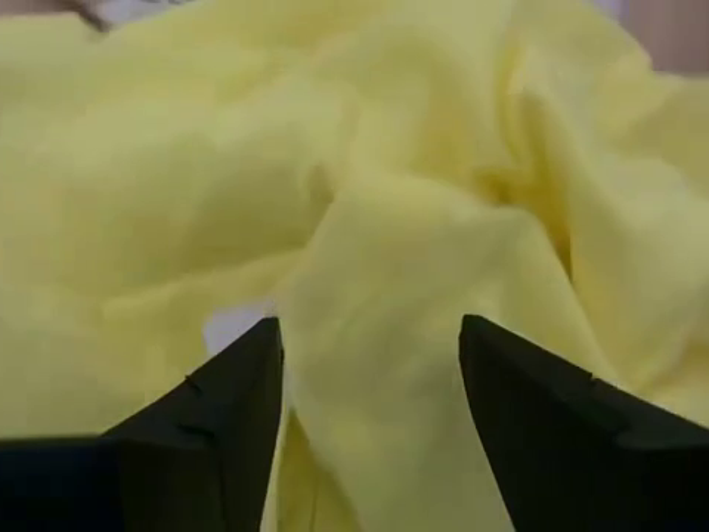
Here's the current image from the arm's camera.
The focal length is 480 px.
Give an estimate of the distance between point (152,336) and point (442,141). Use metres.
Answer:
0.118
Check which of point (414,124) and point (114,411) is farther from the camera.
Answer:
point (414,124)
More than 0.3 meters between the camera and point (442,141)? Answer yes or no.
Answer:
No.
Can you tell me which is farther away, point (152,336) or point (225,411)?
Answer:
point (152,336)
